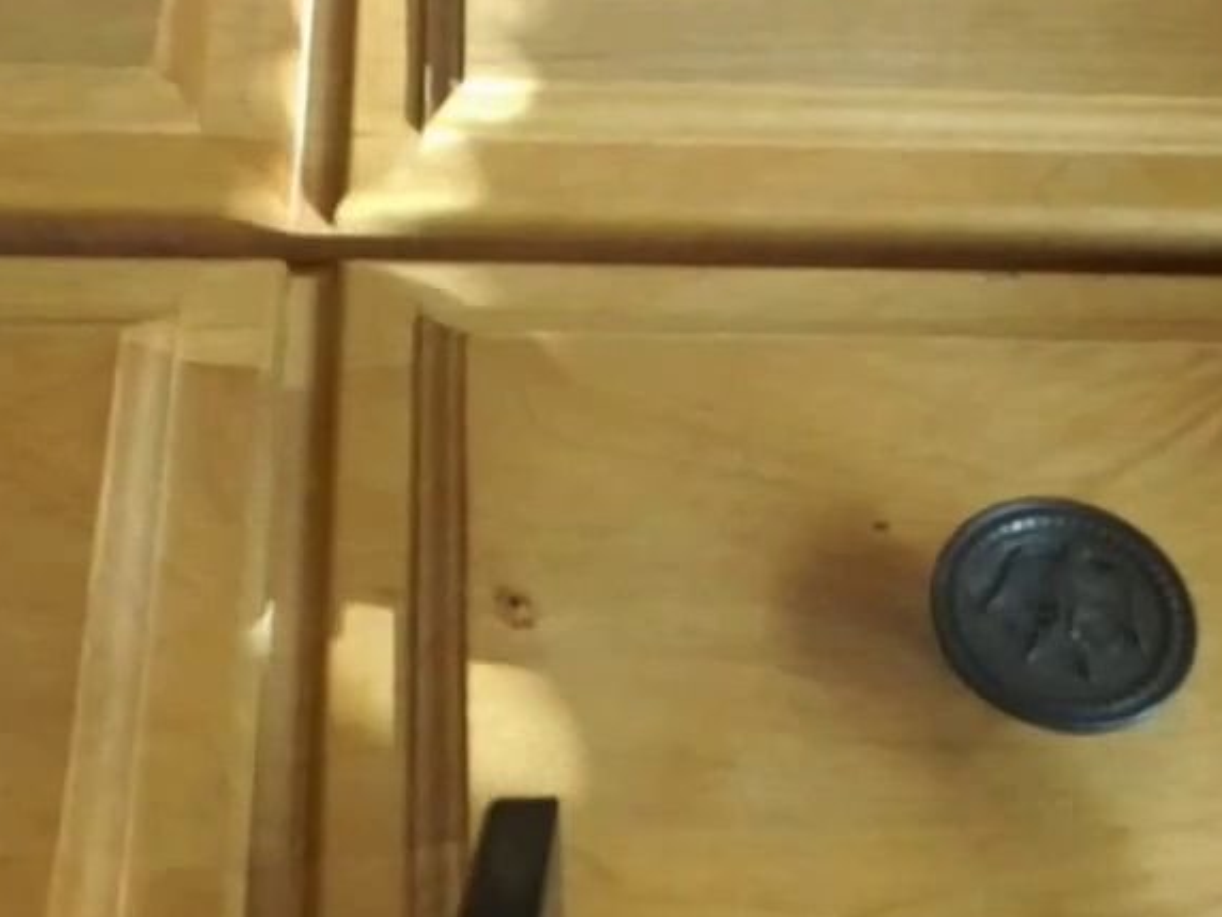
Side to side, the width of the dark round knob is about 31 millimeters.
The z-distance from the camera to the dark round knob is 180 millimeters.
